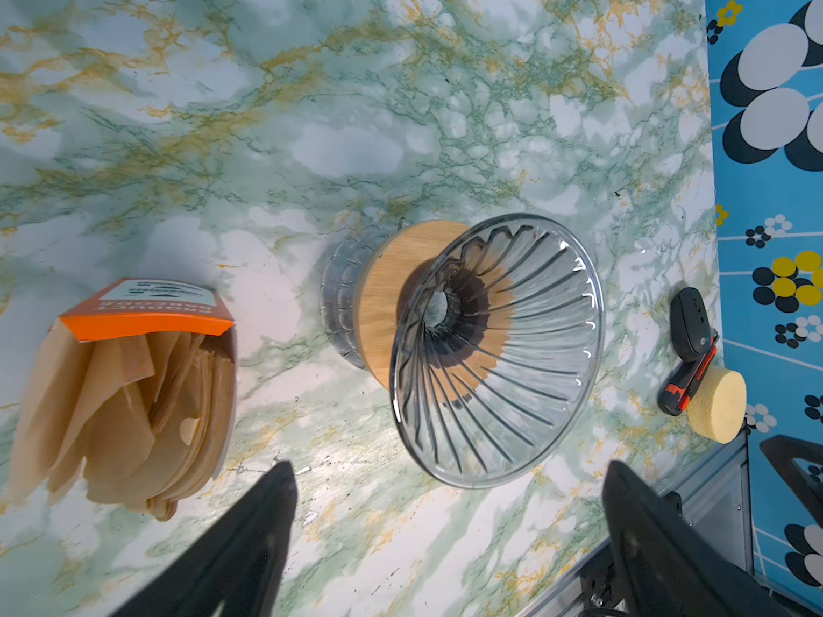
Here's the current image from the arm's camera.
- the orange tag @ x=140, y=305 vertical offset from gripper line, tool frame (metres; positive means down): -0.01
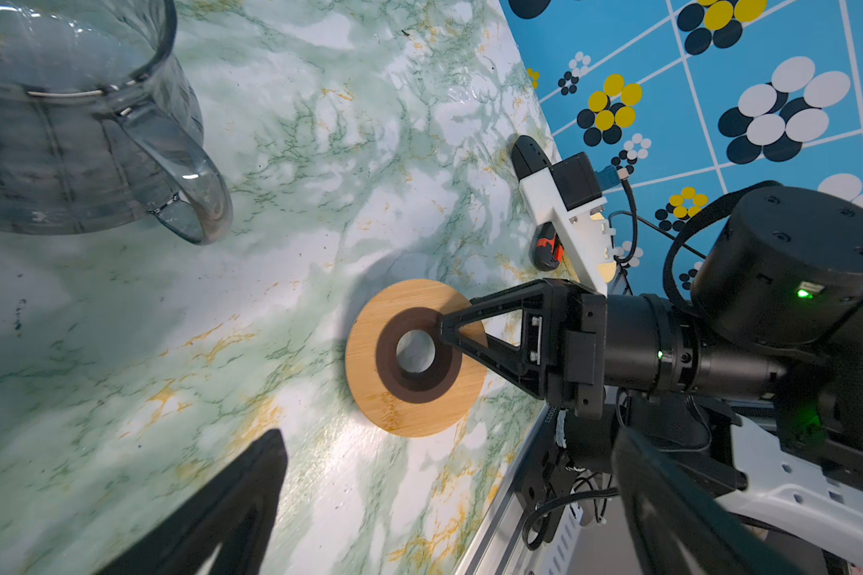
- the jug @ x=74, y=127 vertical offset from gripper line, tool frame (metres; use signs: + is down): -0.07
